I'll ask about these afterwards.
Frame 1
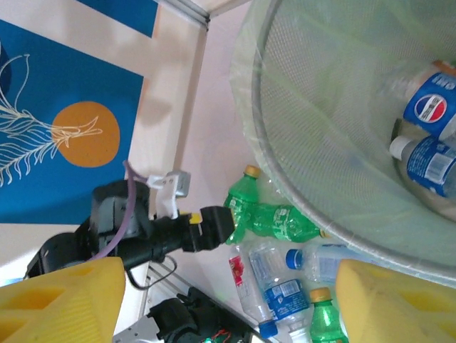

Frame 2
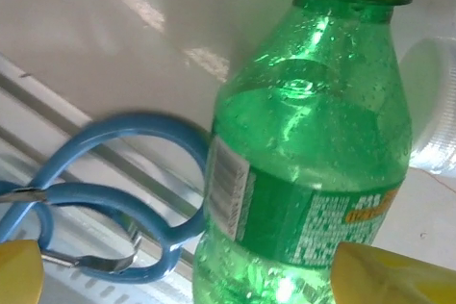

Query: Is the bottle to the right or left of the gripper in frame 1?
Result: right
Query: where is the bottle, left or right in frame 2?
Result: right
